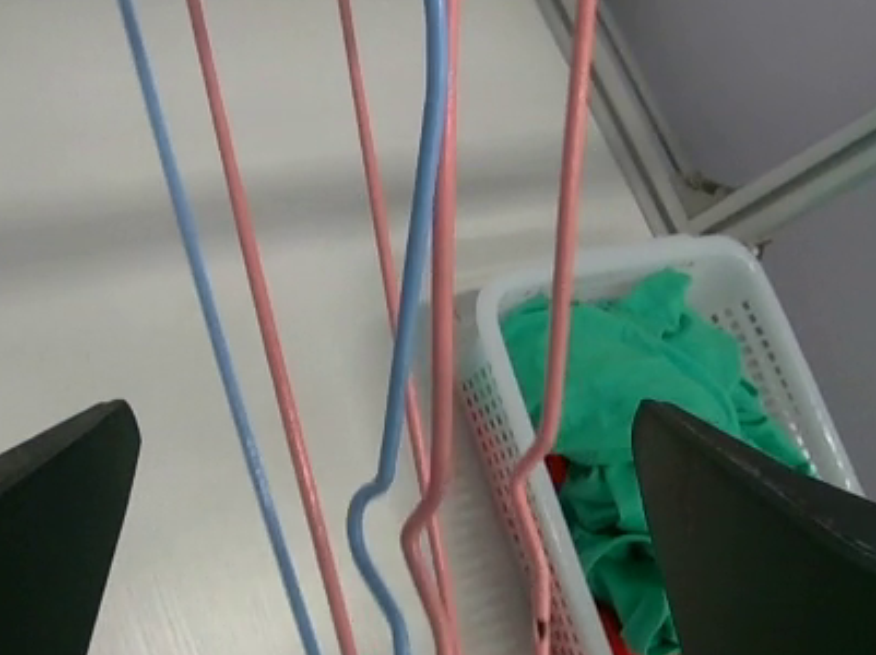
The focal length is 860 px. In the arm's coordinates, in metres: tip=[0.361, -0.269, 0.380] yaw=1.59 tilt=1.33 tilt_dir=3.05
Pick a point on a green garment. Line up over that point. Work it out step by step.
Green garment: at (636, 350)
Going straight down, the gripper lands at: (103, 609)
Error right in the picture ≈ 0.291 m
Error up in the picture ≈ 0.157 m
Picture right, in the arm's axes = (cos(yaw), sin(yaw)) = (cos(1.59), sin(1.59)) = (-0.019, 1.000)
Picture up, in the arm's axes = (-sin(yaw), cos(yaw)) = (-1.000, -0.019)
Move = error right × picture right + error up × picture up = 0.291 × (-0.019, 1.000) + 0.157 × (-1.000, -0.019) = (-0.163, 0.288) m
New position = tip + move = (0.361, -0.269) + (-0.163, 0.288) = (0.198, 0.019) m
Length of the move = √((-0.163)² + 0.288²) = 0.331 m
Lined up already (within 0.02 m)? 0.331 ≥ 0.02, so no
